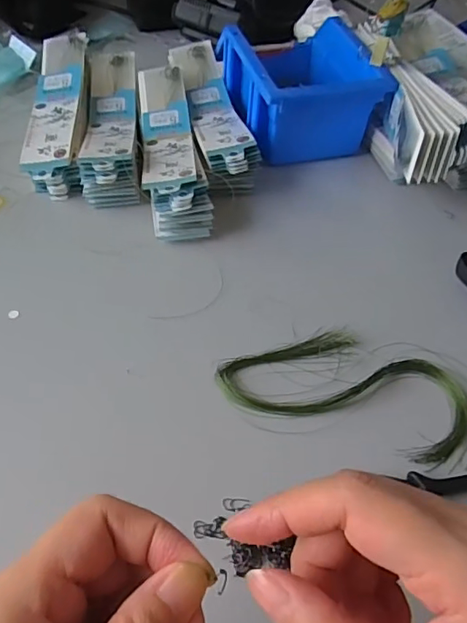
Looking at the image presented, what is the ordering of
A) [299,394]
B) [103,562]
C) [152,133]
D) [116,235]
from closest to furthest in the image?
1. [103,562]
2. [299,394]
3. [116,235]
4. [152,133]

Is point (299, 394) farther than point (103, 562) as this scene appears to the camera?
Yes

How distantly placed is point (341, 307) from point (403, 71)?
240 mm

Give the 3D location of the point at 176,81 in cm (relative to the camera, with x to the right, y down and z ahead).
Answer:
(-5.9, -23.2, 54.9)

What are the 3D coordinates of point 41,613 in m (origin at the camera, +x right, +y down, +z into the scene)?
(-0.058, 0.091, 0.146)

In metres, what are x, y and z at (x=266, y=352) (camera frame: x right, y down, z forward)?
(0.024, 0.031, 0.386)

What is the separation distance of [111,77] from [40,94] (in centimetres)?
7.7

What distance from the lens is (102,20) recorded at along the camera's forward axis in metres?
0.712

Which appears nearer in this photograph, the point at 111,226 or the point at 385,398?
the point at 385,398

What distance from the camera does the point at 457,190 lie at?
51.4 cm

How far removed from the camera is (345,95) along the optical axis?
0.492 meters

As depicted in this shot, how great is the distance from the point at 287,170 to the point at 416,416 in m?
0.283

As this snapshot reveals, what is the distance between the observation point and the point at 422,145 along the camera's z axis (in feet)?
1.458

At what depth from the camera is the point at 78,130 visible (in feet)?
1.611

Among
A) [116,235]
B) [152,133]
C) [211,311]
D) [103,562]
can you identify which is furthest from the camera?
[152,133]

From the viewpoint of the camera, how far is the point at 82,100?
52.8cm

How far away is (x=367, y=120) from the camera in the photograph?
53.7cm

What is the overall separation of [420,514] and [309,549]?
4.3 cm

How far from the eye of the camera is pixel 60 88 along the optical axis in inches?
20.65

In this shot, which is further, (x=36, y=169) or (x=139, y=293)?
(x=36, y=169)

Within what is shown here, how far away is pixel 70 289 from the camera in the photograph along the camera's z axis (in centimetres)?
41.5

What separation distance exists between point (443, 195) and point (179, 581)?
45.6 cm

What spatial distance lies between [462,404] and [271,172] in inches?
11.19
